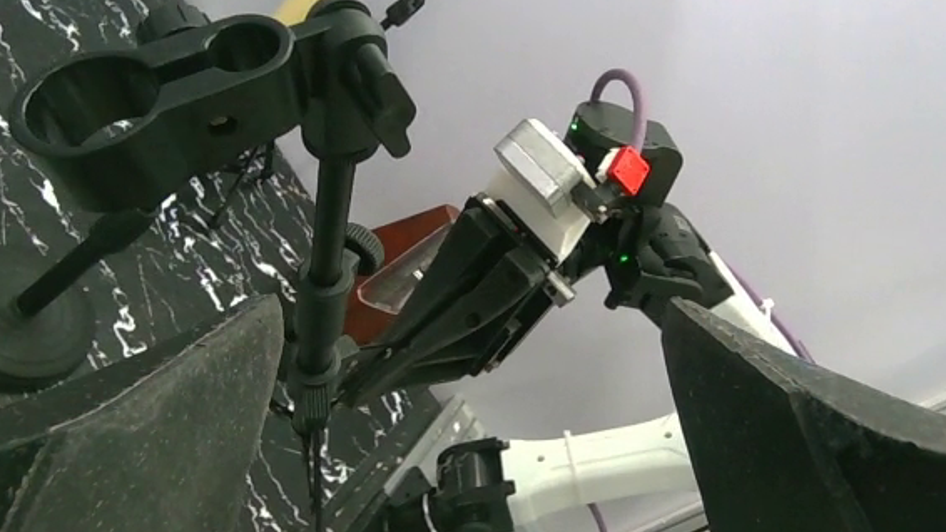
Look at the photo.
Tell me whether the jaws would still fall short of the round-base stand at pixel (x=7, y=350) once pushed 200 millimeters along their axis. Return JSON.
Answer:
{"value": false}
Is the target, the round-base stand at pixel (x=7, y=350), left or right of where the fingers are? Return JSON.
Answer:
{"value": "left"}
